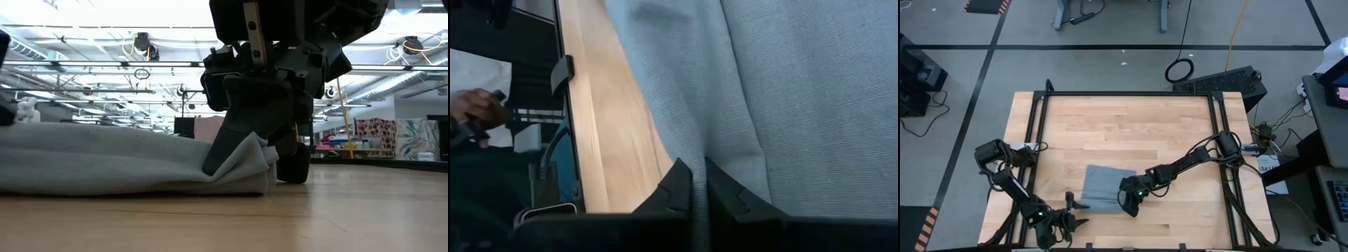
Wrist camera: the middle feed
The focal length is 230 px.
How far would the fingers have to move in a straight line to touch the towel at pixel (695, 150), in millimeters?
15 millimeters from the fingertips.
